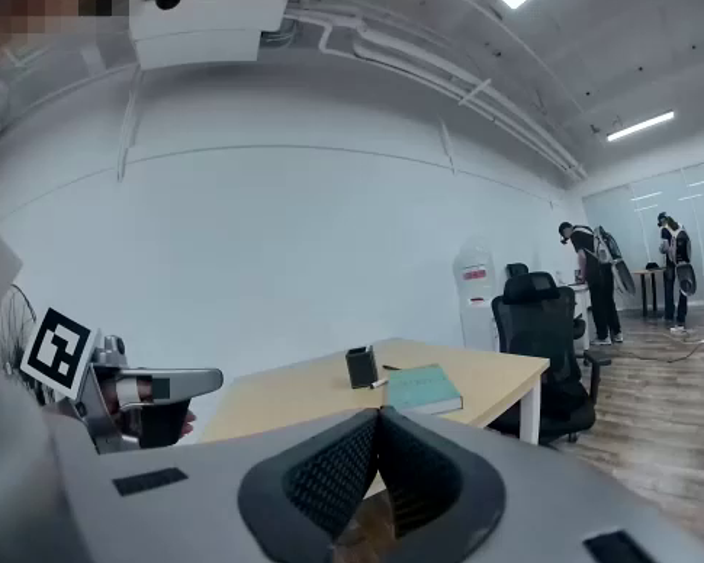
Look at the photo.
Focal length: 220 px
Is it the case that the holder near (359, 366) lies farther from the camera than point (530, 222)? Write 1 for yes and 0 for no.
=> 0
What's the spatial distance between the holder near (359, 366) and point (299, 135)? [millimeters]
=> 1518 mm.
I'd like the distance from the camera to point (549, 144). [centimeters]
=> 212.8 cm.
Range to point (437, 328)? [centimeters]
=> 153.7 cm.
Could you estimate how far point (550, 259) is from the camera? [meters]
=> 2.420 m.
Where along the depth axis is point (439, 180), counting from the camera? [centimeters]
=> 176.4 cm.
